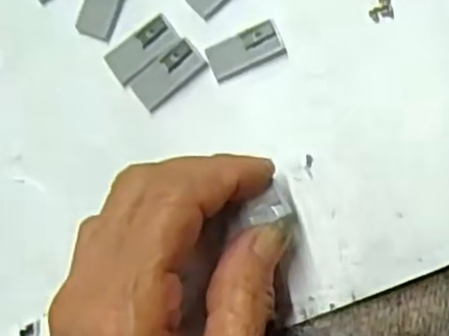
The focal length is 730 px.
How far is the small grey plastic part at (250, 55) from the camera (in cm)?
26.3
